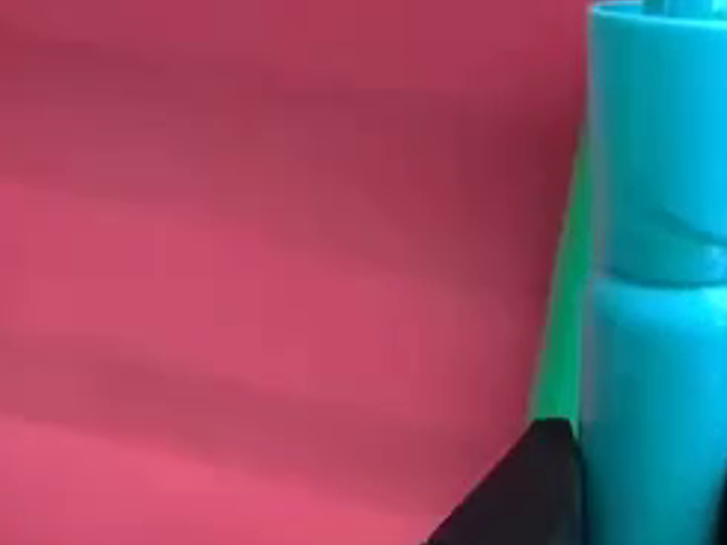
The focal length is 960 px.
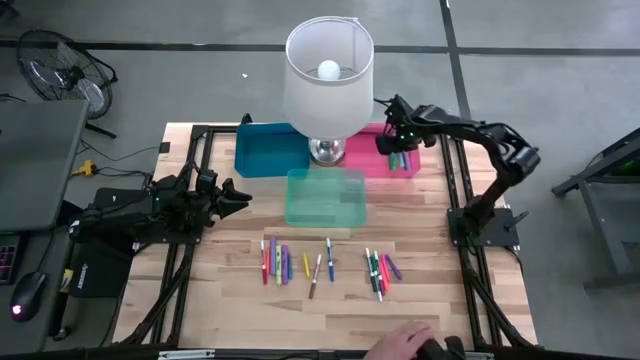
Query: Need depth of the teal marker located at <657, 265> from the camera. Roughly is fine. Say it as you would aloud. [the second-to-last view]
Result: Eight centimetres.
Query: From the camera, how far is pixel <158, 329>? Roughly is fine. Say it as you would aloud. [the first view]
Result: Eighteen centimetres.
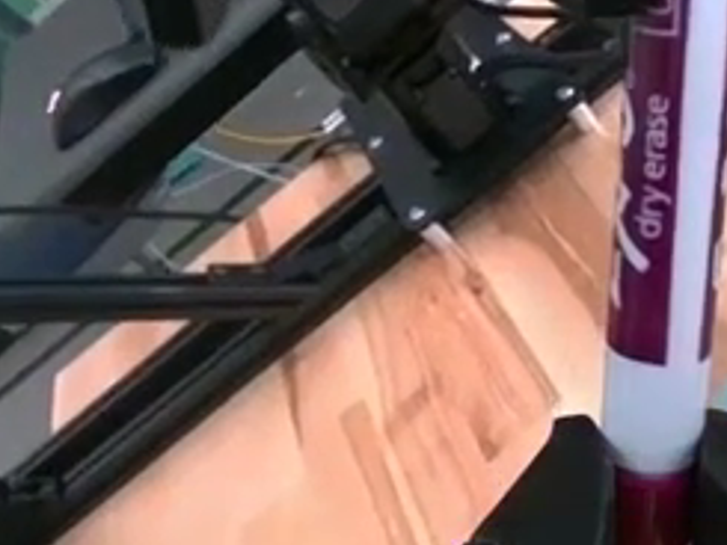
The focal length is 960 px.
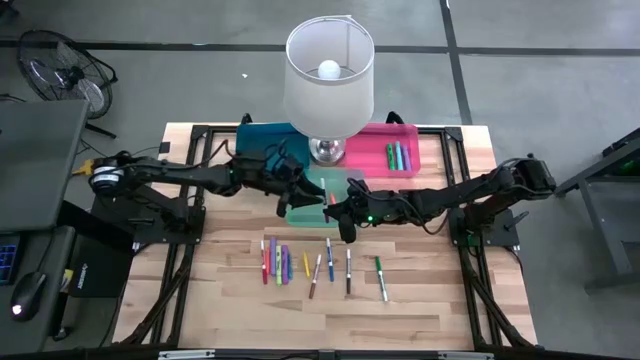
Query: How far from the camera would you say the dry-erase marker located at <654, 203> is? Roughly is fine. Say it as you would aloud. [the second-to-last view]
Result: Eight centimetres.
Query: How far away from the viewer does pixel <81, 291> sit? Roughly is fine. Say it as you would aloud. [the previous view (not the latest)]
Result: Fifty-four centimetres.
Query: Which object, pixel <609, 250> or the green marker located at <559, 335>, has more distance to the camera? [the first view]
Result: The green marker located at <559, 335>.
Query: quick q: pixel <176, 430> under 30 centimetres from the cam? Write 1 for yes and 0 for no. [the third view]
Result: 0
